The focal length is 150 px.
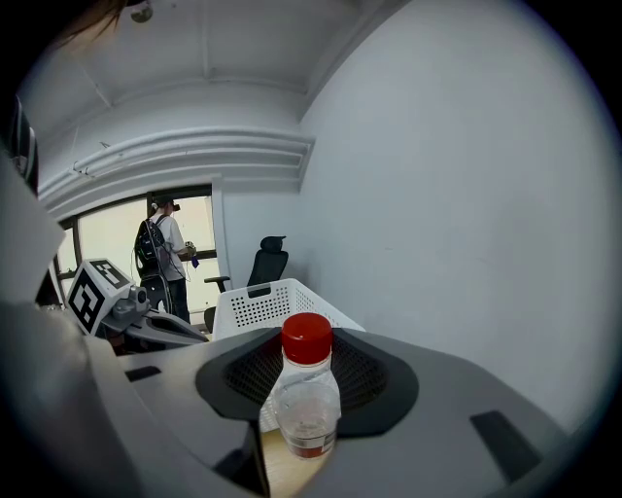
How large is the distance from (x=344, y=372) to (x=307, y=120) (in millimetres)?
1962

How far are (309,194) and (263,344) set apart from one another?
154.0cm

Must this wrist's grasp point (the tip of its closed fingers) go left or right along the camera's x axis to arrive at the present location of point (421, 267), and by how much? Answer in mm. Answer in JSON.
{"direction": "right", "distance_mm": 507}

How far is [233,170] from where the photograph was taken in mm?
1409

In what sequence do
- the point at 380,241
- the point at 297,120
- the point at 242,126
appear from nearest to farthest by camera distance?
the point at 380,241, the point at 242,126, the point at 297,120

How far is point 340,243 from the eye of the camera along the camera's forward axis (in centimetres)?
109.8

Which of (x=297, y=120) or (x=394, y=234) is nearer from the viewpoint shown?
(x=394, y=234)

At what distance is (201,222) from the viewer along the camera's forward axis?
1.599 meters

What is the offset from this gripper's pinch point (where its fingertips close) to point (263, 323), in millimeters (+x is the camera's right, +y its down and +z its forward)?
(-155, 194, 384)

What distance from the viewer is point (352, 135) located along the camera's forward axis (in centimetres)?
80.6

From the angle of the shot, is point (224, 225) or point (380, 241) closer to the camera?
point (380, 241)

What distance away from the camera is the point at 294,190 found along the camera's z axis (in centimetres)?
170.0

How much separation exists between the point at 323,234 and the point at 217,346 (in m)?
1.281

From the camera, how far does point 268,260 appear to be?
4.531 ft

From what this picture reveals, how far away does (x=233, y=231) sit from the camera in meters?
1.560

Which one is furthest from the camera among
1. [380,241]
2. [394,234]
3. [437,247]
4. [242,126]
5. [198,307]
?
[198,307]

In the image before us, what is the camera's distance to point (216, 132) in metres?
0.897

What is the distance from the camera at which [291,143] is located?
1271mm

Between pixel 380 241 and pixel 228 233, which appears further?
pixel 228 233

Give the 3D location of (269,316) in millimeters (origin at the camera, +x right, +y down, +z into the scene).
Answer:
(-141, 223, 499)

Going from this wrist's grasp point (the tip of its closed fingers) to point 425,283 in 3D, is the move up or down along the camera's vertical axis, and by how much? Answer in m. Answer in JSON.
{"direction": "down", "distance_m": 0.074}

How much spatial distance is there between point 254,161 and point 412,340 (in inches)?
81.32

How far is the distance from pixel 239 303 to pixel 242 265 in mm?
1342

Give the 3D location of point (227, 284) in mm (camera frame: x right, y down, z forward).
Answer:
(-983, 361, 1643)

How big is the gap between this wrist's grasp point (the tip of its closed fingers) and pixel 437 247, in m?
0.654

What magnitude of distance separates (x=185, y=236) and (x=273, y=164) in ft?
4.681

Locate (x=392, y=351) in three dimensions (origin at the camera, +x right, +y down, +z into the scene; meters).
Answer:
(0.042, 0.049, 0.061)
